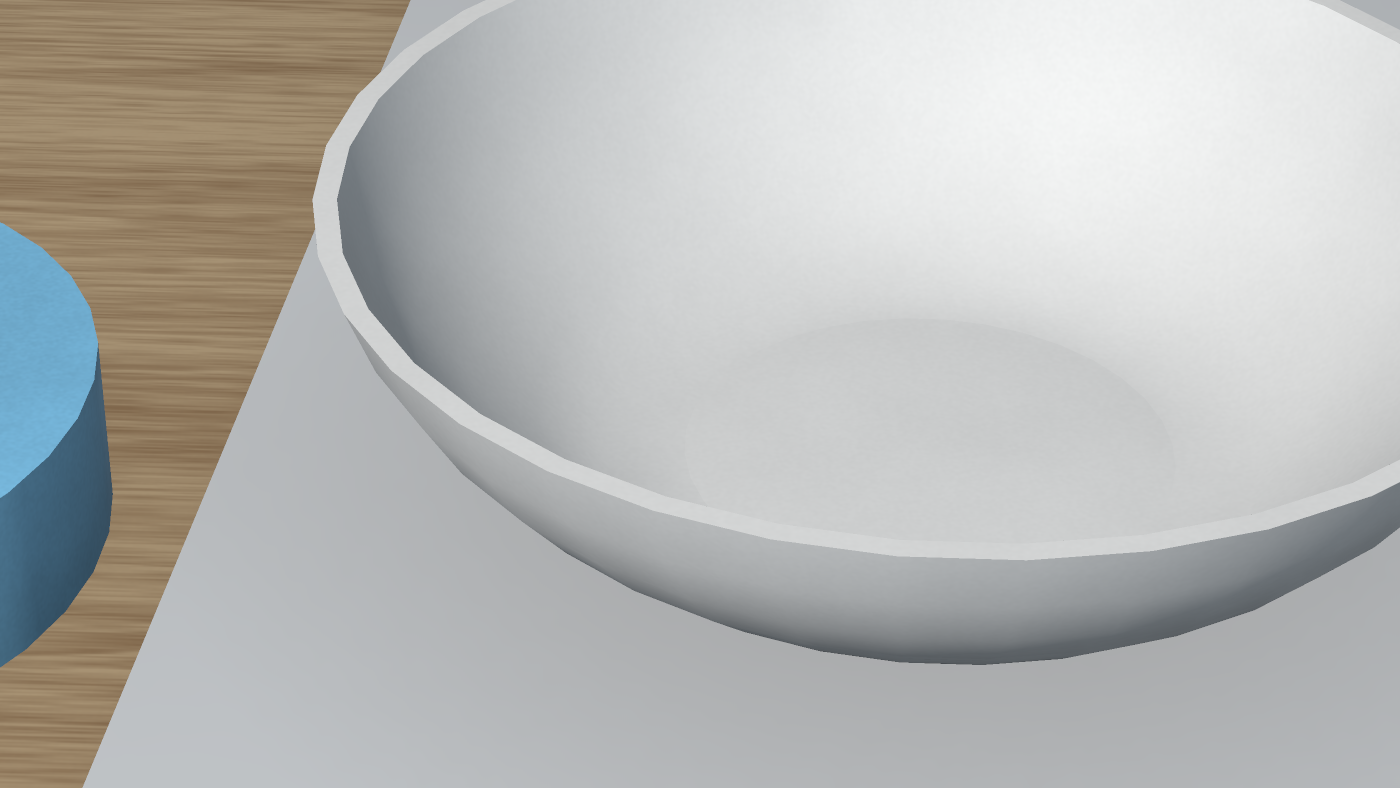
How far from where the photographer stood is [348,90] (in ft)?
1.853

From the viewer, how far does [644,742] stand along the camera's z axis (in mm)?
411

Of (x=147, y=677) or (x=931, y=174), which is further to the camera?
(x=931, y=174)

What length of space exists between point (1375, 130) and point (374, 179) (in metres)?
0.135

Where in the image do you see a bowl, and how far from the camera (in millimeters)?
[897,302], 485 millimeters

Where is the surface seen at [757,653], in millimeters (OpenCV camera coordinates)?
(7, 32, 425)

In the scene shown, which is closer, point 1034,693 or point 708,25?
point 1034,693

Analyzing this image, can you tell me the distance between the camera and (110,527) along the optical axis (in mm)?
463

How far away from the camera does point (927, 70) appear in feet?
1.638

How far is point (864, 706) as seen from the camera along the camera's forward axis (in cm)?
41.7

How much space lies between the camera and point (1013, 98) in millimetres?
497

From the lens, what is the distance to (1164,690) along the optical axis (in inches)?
16.55

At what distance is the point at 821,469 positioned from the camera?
45.1 cm

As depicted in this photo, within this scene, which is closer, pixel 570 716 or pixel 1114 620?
pixel 1114 620

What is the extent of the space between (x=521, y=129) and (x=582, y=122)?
0.43 inches

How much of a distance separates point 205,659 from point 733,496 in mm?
71

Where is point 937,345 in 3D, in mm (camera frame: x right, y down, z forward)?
(32, -7, 477)

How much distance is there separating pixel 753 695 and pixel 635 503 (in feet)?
0.164
